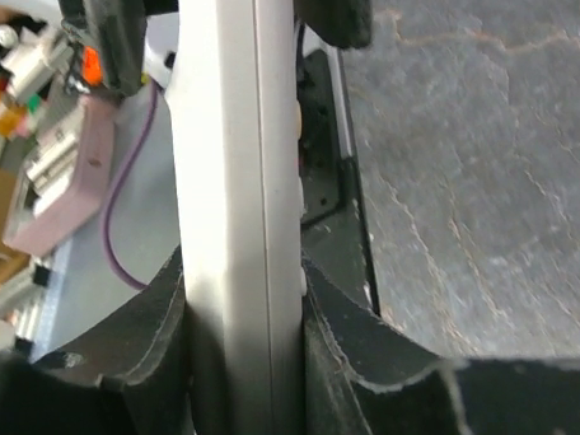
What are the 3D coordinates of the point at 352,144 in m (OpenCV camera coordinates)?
(0.053, -0.063, 0.473)

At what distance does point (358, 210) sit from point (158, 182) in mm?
324

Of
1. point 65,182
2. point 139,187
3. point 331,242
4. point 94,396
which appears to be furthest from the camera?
point 65,182

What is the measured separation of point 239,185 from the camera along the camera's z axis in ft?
0.281

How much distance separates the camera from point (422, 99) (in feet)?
1.447

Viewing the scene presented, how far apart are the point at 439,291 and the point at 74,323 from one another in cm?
47.6

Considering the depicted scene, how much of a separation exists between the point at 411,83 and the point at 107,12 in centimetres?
40.1

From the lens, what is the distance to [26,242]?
0.771 m

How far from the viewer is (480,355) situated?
0.328m

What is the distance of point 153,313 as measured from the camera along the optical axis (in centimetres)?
9.4

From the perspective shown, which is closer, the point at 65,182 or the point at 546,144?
the point at 546,144

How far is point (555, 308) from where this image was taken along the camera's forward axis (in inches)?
12.27

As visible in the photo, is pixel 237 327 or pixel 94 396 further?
pixel 237 327

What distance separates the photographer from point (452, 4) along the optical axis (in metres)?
0.464

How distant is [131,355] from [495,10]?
1.433 feet

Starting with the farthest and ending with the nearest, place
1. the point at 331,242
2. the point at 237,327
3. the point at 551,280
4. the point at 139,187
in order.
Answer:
the point at 139,187 → the point at 331,242 → the point at 551,280 → the point at 237,327

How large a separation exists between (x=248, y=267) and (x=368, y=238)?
338mm

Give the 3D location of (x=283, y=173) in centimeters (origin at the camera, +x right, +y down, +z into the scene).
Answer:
(-0.1, -0.7, 8.8)

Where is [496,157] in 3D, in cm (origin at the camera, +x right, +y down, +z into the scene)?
(13.7, -4.1, 37.6)

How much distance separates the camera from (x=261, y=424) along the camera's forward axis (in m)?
0.094

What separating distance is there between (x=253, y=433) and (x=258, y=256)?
3.1 cm

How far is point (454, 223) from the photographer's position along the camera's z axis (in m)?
0.375

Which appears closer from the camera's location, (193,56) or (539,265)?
(193,56)
